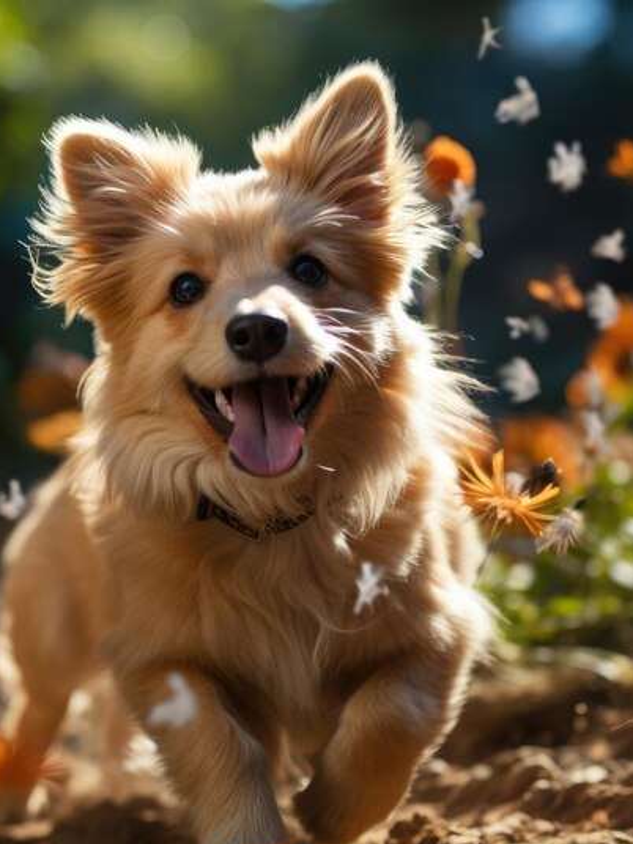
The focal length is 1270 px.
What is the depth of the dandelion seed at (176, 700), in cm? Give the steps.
Endpoints: (174, 672), (174, 728)
Physical span ≈ 8.9 cm
Span in pixels = 728 - 672 = 56 px
Distance = focal length * physical span / span in pixels = 1270 * 8.9 / 56 = 201.8 cm
